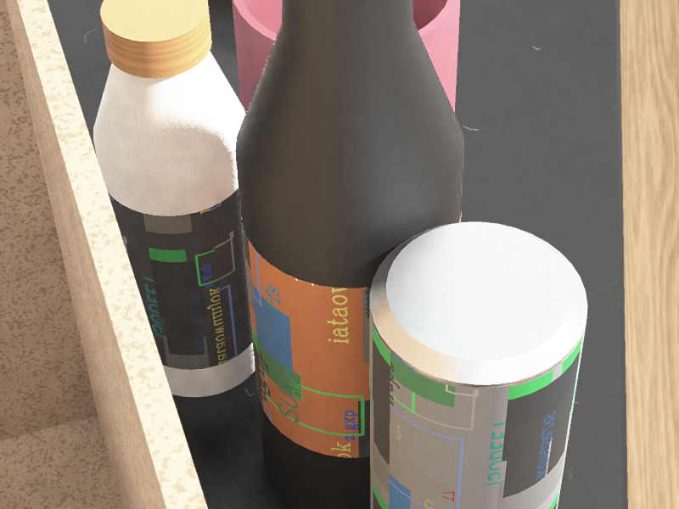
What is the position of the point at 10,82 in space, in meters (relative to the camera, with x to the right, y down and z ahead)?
(-0.087, -0.045, 0.399)

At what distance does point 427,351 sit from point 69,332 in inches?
6.26

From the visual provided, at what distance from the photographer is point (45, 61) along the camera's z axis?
0.294m

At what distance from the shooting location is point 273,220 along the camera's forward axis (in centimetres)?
38.5

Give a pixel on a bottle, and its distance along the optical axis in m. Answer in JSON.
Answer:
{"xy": [177, 188], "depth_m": 0.443}

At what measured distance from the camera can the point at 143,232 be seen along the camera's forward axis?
1.505 feet

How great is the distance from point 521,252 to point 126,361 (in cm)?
15.5

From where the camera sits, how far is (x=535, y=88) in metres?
0.621

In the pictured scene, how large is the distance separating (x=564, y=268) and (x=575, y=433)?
144mm

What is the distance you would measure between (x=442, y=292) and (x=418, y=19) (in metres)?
0.198

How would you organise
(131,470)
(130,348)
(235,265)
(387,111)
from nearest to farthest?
(130,348), (131,470), (387,111), (235,265)

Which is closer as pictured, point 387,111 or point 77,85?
point 387,111

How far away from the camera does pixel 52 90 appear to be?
288mm

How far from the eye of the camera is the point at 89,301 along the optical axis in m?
0.324

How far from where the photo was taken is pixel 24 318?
463 millimetres

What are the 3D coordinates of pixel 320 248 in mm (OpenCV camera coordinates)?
(-5, -1, 384)

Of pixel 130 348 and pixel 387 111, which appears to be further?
pixel 387 111

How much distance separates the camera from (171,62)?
0.420 meters
